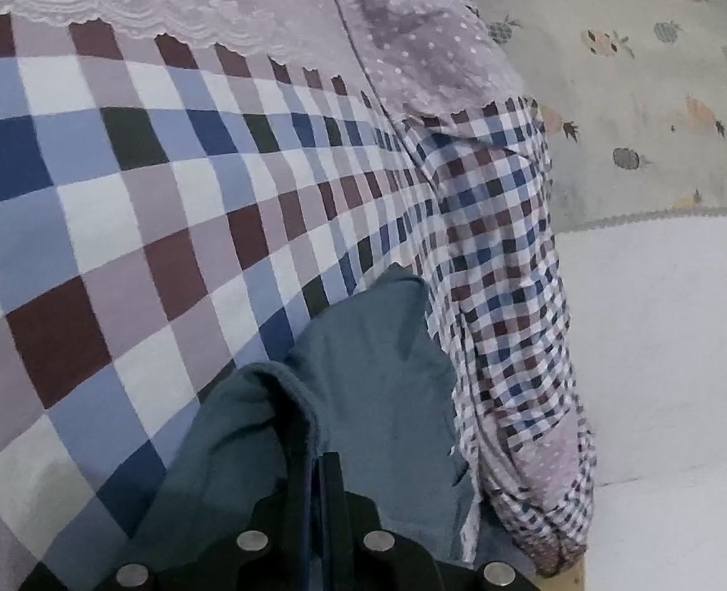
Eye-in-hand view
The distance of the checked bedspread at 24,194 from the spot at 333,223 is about 7.5 inches.
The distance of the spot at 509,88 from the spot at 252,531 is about 25.5 inches.
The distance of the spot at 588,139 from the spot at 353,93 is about 34.5 inches.
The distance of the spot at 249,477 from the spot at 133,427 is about 1.7 inches.
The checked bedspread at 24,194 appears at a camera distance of 2.6 inches.
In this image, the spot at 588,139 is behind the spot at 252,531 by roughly 32.4 inches.
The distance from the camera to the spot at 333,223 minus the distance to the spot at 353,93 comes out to -4.4 inches.
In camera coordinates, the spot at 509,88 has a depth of 20.4 inches.
